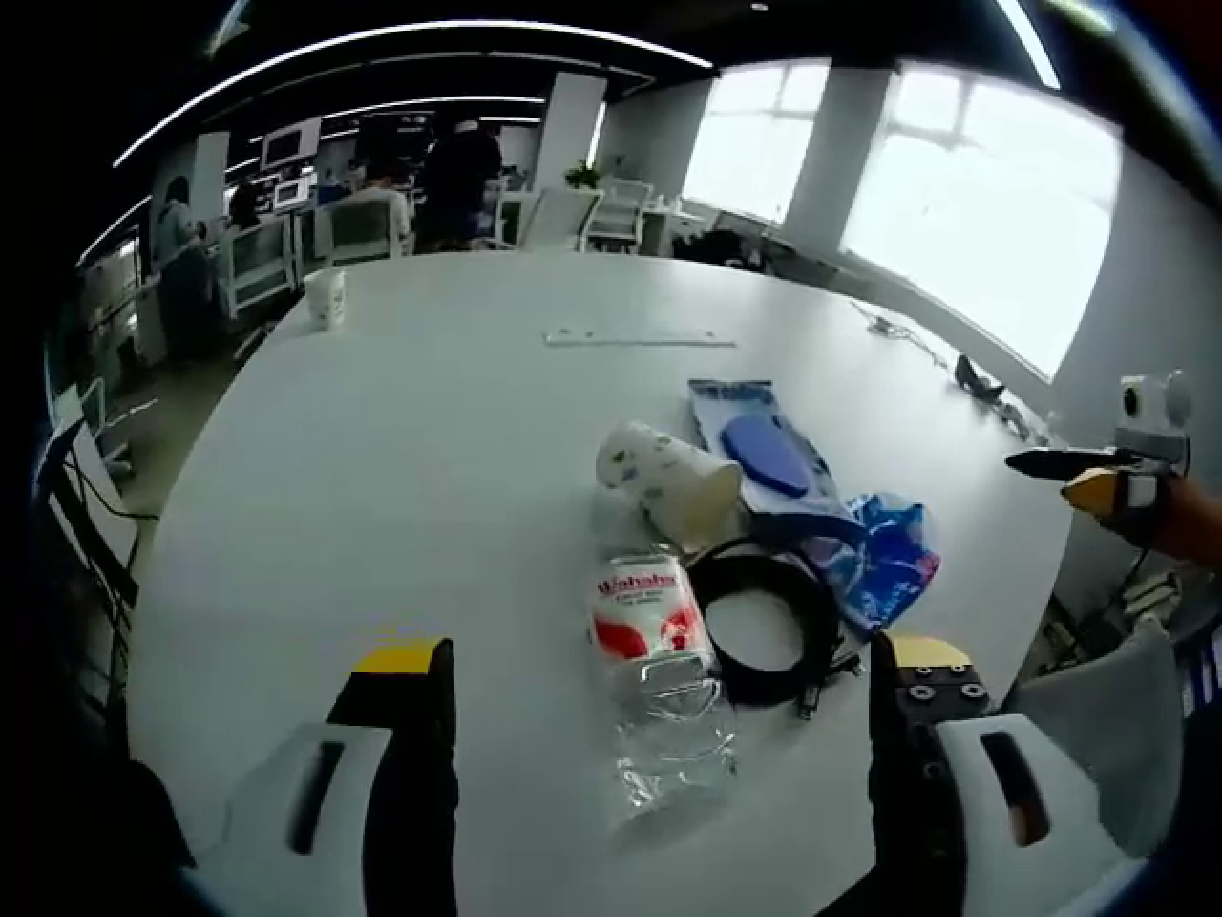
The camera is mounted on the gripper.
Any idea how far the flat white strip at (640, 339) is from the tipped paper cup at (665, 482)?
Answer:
about 13.4 inches
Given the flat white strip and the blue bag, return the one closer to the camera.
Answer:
the blue bag
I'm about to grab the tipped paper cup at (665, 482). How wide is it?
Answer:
about 2.0 inches
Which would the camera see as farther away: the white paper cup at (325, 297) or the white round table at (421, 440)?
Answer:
the white paper cup
